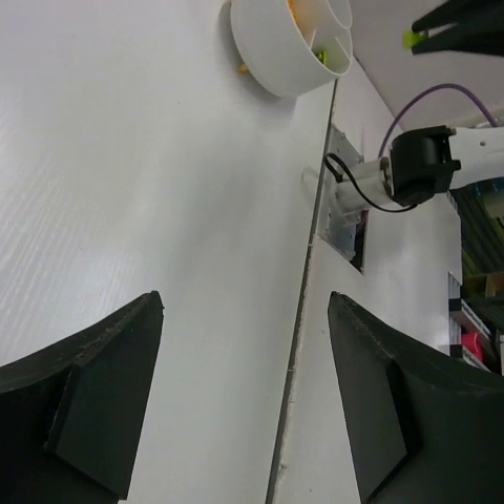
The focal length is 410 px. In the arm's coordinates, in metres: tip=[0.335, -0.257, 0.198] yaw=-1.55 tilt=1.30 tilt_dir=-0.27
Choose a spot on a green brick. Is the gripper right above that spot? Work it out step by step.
Green brick: pixel (411, 39)
Going straight down, the gripper lands at: (48, 342)
Offset right in the picture ≈ 0.169 m
Offset up in the picture ≈ 0.232 m
Picture right, in the arm's axes = (cos(yaw), sin(yaw)) = (cos(-1.55), sin(-1.55)) = (0.021, -1.000)
Picture up, in the arm's axes = (-sin(yaw), cos(yaw)) = (1.000, 0.021)
Move = offset right × picture right + offset up × picture up = 0.169 × (0.021, -1.000) + 0.232 × (1.000, 0.021) = (0.236, -0.164) m
New position = tip + move = (0.335, -0.257) + (0.236, -0.164) = (0.571, -0.421) m
Length of the move = √(0.236² + (-0.164)²) = 0.287 m
Lined up (within 0.02 m)? 0.287 ≥ 0.02, so no
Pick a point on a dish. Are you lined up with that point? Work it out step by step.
Dish: pixel (286, 58)
Going straight down, the gripper lands at: (48, 342)
Offset right in the picture ≈ 0.184 m
Offset up in the picture ≈ 0.316 m
Picture right, in the arm's axes = (cos(yaw), sin(yaw)) = (cos(-1.55), sin(-1.55)) = (0.021, -1.000)
Picture up, in the arm's axes = (-sin(yaw), cos(yaw)) = (1.000, 0.021)
Move = offset right × picture right + offset up × picture up = 0.184 × (0.021, -1.000) + 0.316 × (1.000, 0.021) = (0.320, -0.177) m
New position = tip + move = (0.335, -0.257) + (0.320, -0.177) = (0.655, -0.434) m
Length of the move = √(0.320² + (-0.177)²) = 0.366 m
Lined up (within 0.02 m)? 0.366 ≥ 0.02, so no
